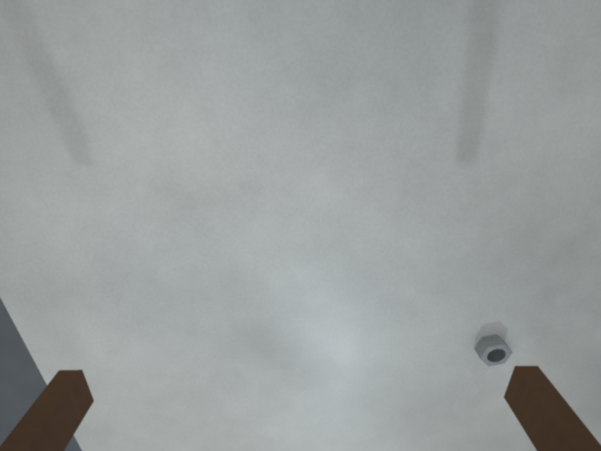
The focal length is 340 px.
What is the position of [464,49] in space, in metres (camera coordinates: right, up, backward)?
(0.039, 0.042, -0.082)

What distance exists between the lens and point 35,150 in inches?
3.63

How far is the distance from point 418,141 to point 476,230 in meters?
0.035

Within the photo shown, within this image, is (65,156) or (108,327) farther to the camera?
(108,327)

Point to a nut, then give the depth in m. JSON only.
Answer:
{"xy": [496, 354], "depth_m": 0.124}

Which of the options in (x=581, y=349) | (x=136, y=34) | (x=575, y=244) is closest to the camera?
(x=136, y=34)

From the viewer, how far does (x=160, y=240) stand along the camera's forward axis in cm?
10.5

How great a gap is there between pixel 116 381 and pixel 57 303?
0.039m

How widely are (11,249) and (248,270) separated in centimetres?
7.3

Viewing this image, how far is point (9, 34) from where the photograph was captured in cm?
8.0

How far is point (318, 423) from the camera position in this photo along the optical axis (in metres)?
0.145

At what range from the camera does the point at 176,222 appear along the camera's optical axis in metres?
0.102

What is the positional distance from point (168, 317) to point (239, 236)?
41 millimetres

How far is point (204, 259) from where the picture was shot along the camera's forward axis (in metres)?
0.108

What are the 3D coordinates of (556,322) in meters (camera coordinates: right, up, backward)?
(0.090, -0.034, -0.121)

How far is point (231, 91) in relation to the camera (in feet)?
0.282

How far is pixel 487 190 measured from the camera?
99 mm

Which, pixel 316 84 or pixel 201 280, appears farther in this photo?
pixel 201 280
